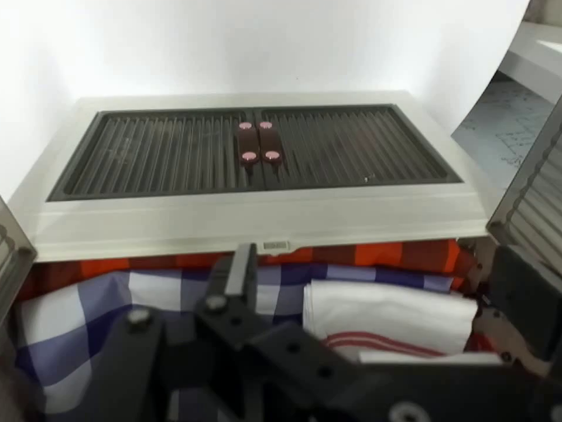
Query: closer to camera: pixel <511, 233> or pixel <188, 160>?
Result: Pixel <511, 233>
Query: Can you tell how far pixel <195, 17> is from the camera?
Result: 53.4 cm
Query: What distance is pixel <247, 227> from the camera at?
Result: 36.4 cm
